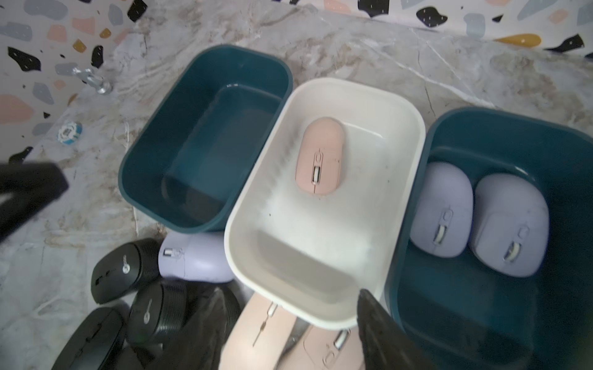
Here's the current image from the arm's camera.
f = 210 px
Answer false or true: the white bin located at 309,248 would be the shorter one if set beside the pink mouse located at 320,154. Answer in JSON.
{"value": "false"}
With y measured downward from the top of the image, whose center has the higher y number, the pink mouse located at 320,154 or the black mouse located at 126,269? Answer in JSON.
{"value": "the black mouse"}
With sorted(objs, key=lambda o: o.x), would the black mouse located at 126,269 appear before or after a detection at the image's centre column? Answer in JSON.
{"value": "before"}
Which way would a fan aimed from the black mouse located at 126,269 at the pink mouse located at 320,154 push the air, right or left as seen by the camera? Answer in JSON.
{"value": "right"}
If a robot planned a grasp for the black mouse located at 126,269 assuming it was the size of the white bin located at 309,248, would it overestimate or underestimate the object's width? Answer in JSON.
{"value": "overestimate"}
